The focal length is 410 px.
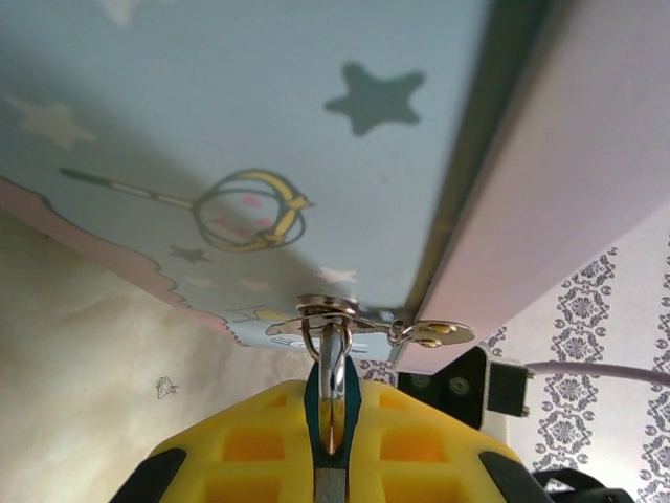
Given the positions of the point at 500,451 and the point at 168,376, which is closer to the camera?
the point at 500,451

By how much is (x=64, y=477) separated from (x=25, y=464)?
0.049 feet

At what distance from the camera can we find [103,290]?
0.326ft

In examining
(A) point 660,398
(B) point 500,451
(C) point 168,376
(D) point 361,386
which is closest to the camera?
(B) point 500,451

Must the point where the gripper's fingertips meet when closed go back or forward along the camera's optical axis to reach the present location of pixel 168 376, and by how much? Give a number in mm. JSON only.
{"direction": "forward", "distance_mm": 44}

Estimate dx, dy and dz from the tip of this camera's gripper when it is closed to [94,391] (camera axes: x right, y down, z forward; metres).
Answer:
(-0.059, 0.000, 0.009)

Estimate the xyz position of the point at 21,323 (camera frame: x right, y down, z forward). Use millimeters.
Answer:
(-59, 13, 78)

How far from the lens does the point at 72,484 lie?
10.1 cm

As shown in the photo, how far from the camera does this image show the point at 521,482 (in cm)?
5.6

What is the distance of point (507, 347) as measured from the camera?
606mm

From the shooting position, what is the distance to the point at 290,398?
8.2 cm

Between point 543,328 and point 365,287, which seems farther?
point 543,328

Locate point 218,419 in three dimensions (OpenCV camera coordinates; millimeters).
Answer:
(-20, 30, 74)

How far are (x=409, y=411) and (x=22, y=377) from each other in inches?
3.01

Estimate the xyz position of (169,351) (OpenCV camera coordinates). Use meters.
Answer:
(-0.052, 0.032, 0.135)

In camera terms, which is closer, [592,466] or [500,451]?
[500,451]

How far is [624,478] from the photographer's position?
0.561 metres

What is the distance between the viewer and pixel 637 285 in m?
0.588

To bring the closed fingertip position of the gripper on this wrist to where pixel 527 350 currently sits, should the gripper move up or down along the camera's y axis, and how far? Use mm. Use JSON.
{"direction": "down", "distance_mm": 106}

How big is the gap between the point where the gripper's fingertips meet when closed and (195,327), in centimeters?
7.6

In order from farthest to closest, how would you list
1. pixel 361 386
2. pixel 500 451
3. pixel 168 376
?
pixel 168 376 → pixel 361 386 → pixel 500 451

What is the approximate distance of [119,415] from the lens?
0.377ft

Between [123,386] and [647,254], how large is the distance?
70.7cm

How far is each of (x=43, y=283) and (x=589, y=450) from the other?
27.61 inches

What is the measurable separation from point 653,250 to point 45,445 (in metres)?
0.734

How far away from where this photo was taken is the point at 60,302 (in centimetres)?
8.7
